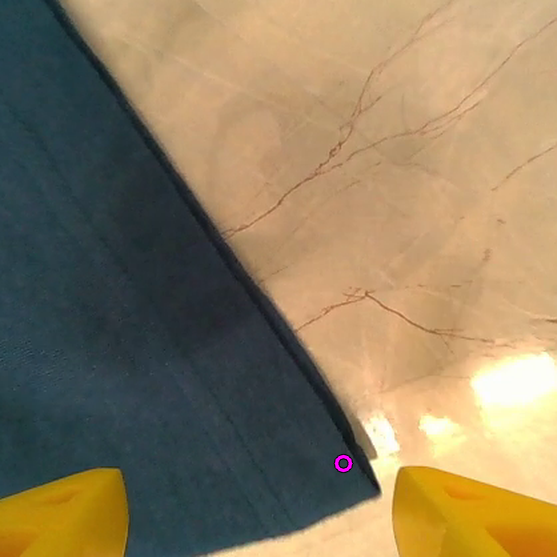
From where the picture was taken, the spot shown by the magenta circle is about 117 mm away.
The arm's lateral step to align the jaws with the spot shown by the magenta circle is 19 mm right.
